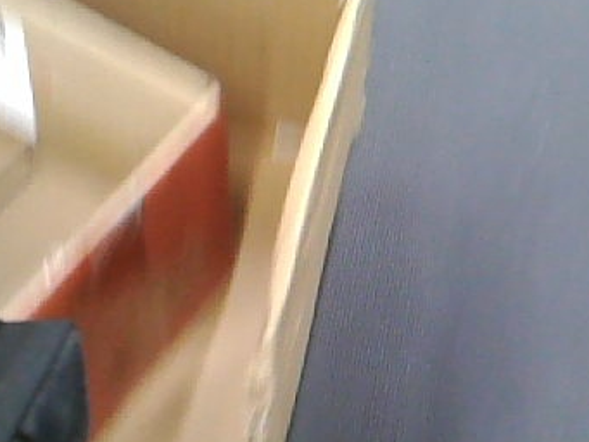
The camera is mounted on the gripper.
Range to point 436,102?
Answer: The distance between the lens and point 436,102 is 21 inches.
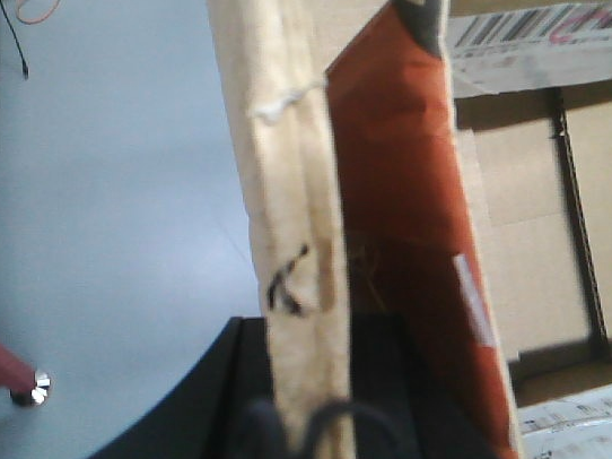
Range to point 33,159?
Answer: The distance between the lens and point 33,159 is 42 inches.
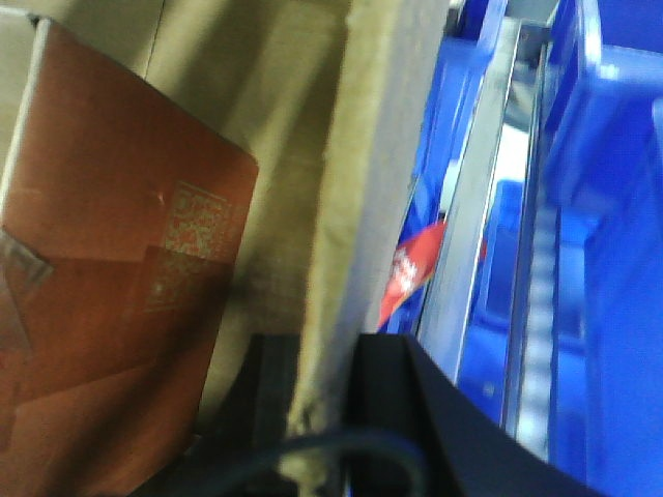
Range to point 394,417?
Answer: The distance between the lens and point 394,417 is 3 inches.
